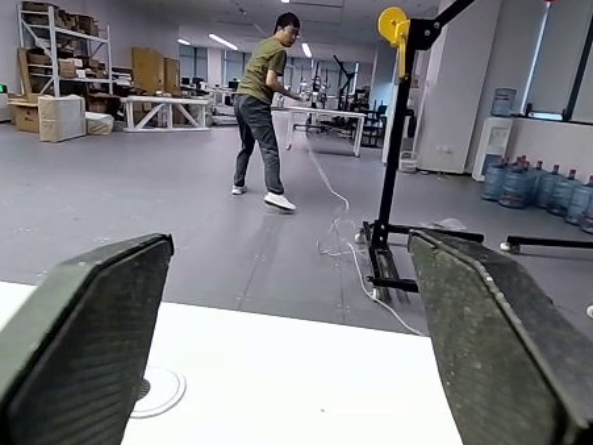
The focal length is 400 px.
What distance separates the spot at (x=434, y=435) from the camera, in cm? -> Depth: 31.2 centimeters.
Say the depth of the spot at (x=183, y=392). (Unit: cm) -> Estimated at 32.4 centimeters.
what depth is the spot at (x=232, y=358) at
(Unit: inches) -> The camera is 14.5 inches from the spot at (x=232, y=358).
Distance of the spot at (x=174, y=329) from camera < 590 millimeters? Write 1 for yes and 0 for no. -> 1
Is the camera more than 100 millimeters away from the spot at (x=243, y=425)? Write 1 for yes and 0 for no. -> 1
